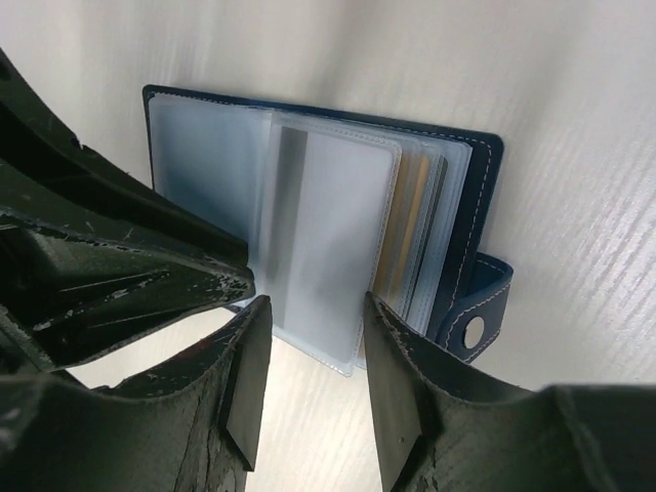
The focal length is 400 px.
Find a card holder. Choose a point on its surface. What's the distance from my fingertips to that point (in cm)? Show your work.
Where the fingertips would meet: at (317, 304), depth ≈ 14.9 cm
Card holder: at (350, 204), depth ≈ 15.0 cm
Ahead = object depth − fingertip depth = 15.0 − 14.9 = 0.1 cm
Right of the fingertips ≈ 1.2 cm
Down from the fingertips ≈ -3.7 cm
Total distance = √(ahead² + right² + down²) = √(0.1² + 1.2² + (-3.7)²) = 3.9 cm
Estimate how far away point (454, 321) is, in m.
0.127
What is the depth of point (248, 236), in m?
0.178
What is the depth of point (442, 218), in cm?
13.9
